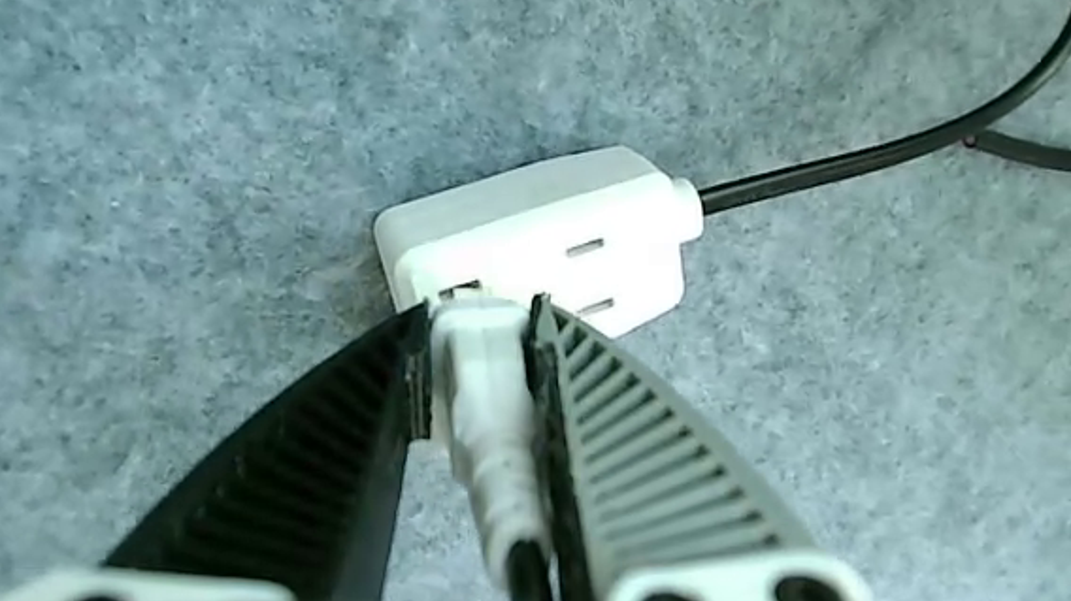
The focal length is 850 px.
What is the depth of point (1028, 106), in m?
0.19
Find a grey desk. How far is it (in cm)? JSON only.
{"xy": [180, 44], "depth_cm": 12.9}
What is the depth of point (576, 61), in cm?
15.0
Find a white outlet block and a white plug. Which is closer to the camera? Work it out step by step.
White outlet block: pixel (545, 234), depth ≈ 13.7 cm
White plug: pixel (489, 411), depth ≈ 11.2 cm
Compare the depths: 11.2 < 13.7
Closer to the camera: white plug
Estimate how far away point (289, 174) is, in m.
0.14
